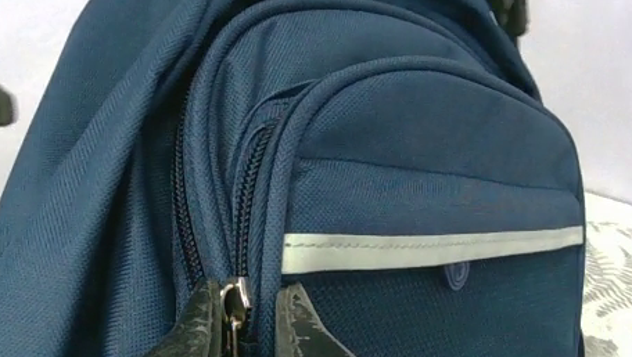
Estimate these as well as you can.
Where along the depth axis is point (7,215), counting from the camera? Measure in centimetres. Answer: 15.4 centimetres
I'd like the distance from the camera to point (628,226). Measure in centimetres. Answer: 65.1 centimetres
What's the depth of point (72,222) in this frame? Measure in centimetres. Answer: 13.5 centimetres
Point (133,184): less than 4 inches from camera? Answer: no
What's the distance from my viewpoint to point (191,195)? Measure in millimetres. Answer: 140 millimetres
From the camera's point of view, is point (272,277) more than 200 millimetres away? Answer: no
